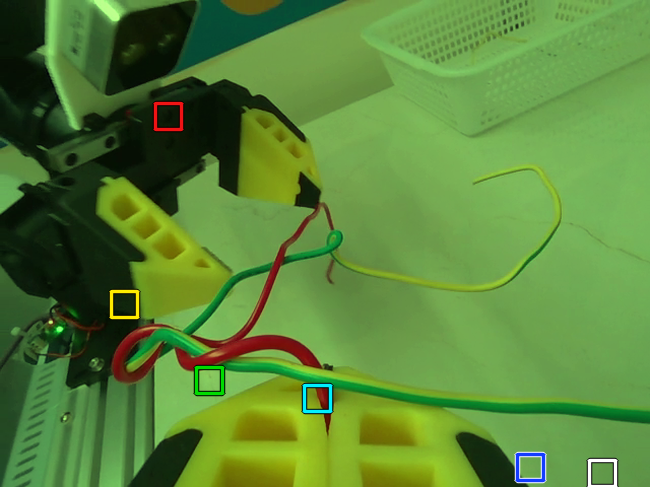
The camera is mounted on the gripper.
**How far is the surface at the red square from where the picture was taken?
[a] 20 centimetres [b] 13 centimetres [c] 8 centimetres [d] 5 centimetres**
a

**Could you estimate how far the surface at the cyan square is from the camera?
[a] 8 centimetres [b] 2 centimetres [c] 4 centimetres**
a

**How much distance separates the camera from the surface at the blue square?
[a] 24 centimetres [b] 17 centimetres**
a

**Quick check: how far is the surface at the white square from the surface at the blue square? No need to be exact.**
4 centimetres

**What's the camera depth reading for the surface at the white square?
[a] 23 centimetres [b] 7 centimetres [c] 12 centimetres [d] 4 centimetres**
a

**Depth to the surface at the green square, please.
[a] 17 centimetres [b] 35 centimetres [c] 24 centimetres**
b

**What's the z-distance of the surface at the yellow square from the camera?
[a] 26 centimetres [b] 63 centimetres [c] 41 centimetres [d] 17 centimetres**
d

